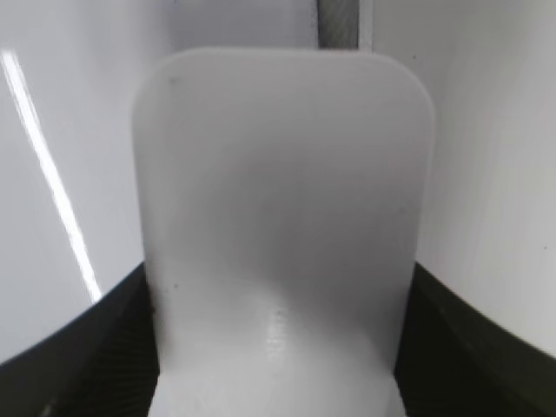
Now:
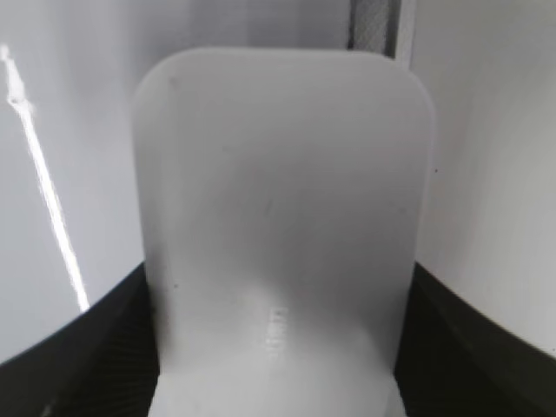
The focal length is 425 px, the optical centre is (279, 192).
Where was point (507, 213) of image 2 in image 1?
[494, 110]
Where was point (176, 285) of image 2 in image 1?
moved
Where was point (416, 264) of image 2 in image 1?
on the gripper
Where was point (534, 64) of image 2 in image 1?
out of view
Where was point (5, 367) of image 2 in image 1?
on the gripper
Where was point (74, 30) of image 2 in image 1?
out of view
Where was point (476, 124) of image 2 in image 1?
[458, 15]
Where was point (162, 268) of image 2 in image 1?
moved
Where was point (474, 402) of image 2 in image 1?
on the gripper
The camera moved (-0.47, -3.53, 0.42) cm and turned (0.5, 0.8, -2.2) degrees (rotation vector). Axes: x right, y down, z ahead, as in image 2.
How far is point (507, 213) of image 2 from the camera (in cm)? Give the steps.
In image 1: (494, 110)
Lens distortion: small
Without the rotation = (494, 110) rotated by (-0.5, -0.8, 2.2) degrees = (489, 123)
Parallax in y = 123 - 213 = -90 px
Pixels from centre = 123 - 192 = -69 px
Depth = (focal length × move down - pixels from centre × move ahead) / parallax = (425 × (-3.53) - (-69) × 0.42) / (-90) = (-1500.25 - (-28.98)) / (-90) = -1471.27 / (-90) = 16.3 cm
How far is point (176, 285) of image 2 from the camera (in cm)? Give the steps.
In image 1: it moved, so can't triangulate
Estimated depth ≈ 10.2 cm
